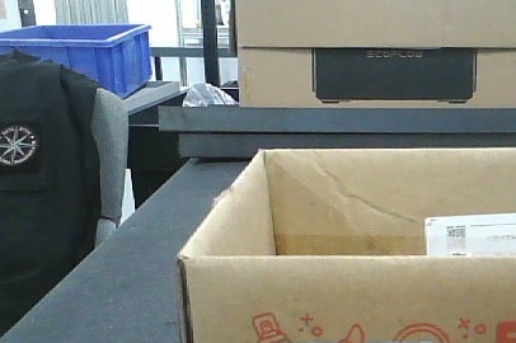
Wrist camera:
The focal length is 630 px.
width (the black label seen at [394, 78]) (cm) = 7.6
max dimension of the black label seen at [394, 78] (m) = 0.250
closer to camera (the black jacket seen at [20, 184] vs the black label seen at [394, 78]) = black label
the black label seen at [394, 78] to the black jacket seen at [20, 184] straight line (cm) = 68.4
